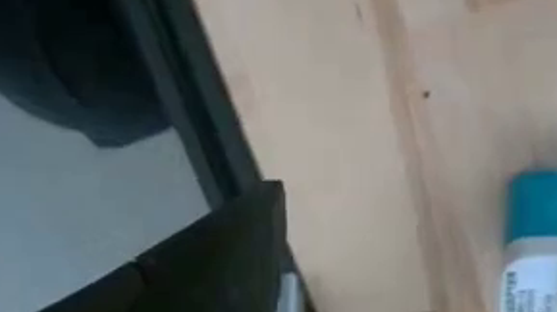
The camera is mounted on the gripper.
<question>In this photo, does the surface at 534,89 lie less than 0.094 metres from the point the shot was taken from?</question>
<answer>Nope.</answer>
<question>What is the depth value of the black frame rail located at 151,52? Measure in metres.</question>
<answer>The depth is 0.18 metres.</answer>
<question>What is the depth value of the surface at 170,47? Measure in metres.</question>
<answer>Somewhere near 0.18 metres.</answer>
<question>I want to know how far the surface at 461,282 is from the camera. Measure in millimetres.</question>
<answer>It's 175 millimetres away.</answer>
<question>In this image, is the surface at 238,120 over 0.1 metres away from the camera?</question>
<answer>Yep.</answer>
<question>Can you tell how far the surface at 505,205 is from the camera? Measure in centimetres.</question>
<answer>About 16 centimetres from the camera.</answer>
